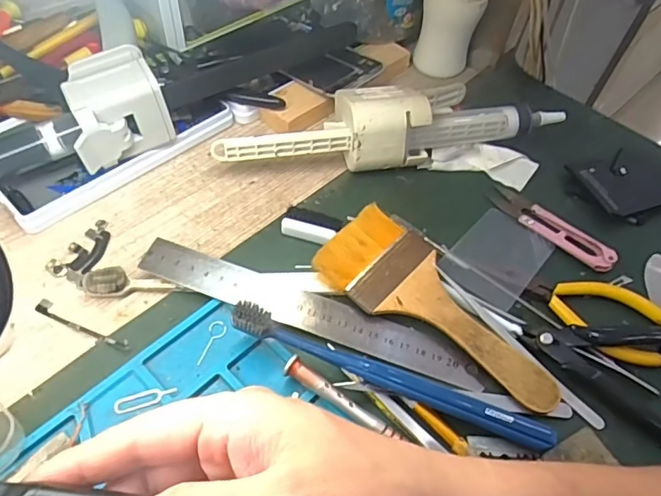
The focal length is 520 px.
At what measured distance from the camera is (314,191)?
0.396 m

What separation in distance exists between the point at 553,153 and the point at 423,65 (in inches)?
6.06

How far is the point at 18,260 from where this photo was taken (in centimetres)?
34.0

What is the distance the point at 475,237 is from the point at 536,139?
0.117m

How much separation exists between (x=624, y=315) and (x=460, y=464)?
0.701 feet

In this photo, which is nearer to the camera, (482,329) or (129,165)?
(482,329)

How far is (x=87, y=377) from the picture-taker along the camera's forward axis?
29.4 cm

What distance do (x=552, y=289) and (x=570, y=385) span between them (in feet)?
0.216

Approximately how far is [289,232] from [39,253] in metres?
0.166

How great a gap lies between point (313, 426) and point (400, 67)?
38.8 centimetres

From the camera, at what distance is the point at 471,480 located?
0.605 feet

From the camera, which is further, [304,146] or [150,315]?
[304,146]

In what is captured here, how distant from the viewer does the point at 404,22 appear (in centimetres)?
47.9

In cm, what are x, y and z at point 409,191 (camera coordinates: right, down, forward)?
(6.0, -4.3, 39.8)

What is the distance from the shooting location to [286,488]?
16.0 centimetres

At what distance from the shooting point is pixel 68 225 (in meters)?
0.359

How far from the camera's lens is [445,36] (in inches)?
18.60

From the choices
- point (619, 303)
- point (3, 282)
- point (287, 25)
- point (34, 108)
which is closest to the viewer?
point (3, 282)

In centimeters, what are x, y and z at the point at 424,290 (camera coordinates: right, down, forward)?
(5.9, 2.7, 32.9)

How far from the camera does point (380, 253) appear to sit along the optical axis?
34.0 cm

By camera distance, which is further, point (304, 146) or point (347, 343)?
point (304, 146)

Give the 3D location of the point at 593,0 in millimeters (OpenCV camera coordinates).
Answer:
(483, -455, 959)

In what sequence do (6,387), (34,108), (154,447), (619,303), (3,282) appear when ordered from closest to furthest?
(3,282) < (154,447) < (6,387) < (619,303) < (34,108)
